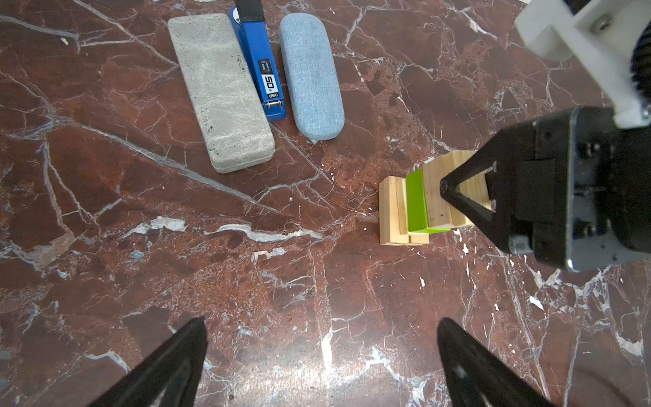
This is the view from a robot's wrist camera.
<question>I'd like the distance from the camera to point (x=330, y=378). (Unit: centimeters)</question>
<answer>around 24.2 centimeters</answer>
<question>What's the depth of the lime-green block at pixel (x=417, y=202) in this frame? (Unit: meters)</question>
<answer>around 0.239 meters</answer>
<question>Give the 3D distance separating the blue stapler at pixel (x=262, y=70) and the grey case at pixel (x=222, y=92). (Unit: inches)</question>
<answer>around 1.9 inches</answer>
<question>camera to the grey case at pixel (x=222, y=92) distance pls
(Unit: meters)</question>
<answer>around 0.240 meters</answer>
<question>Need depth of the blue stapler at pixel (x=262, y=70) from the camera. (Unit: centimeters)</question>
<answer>around 25.0 centimeters</answer>
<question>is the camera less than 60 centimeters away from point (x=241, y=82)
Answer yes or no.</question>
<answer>yes</answer>
